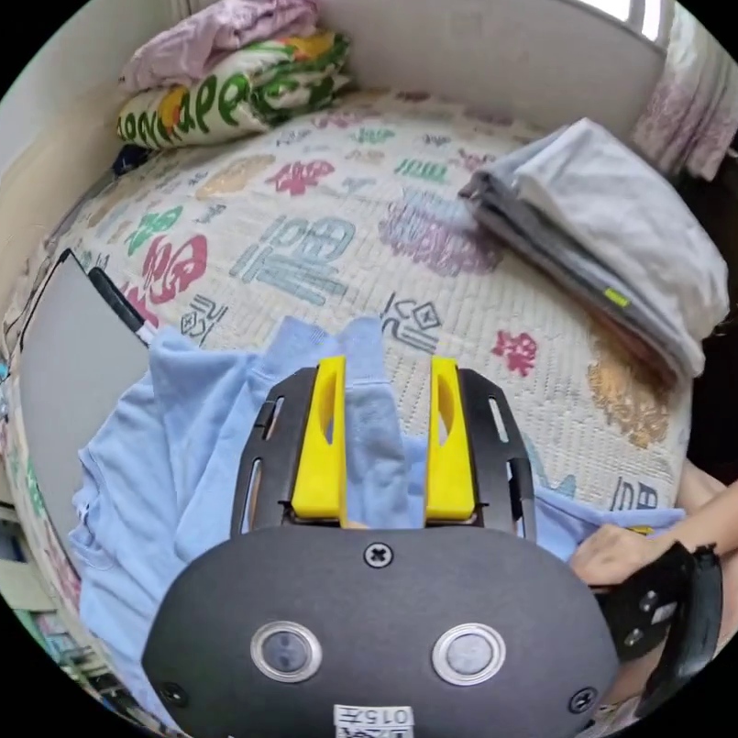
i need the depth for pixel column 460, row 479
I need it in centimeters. 6.8 centimeters
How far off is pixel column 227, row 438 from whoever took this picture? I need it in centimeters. 21.9 centimeters
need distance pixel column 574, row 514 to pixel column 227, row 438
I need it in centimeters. 33.5 centimeters
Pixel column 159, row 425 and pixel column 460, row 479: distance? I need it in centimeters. 29.2 centimeters
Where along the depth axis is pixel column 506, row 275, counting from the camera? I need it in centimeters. 28.1 centimeters
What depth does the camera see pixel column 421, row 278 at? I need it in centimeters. 28.6 centimeters
